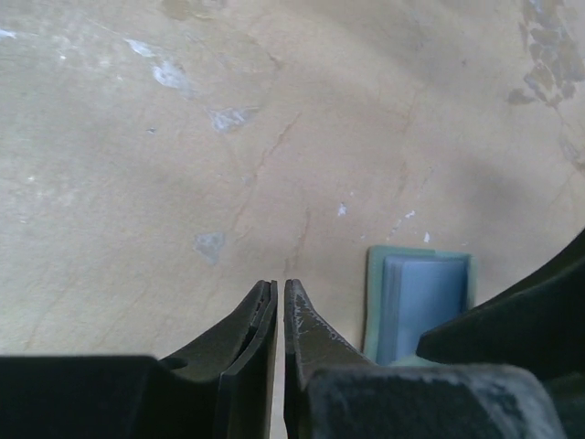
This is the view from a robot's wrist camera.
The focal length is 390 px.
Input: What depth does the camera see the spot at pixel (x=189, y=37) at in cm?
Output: 20.9
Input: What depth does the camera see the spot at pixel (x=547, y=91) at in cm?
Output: 33.2
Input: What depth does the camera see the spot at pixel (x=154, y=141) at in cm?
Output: 20.0
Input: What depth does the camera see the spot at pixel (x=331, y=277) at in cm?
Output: 24.0
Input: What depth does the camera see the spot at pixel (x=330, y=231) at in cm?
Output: 24.1
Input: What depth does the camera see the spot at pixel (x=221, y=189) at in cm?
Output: 21.4
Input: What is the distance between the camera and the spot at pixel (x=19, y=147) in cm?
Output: 17.7
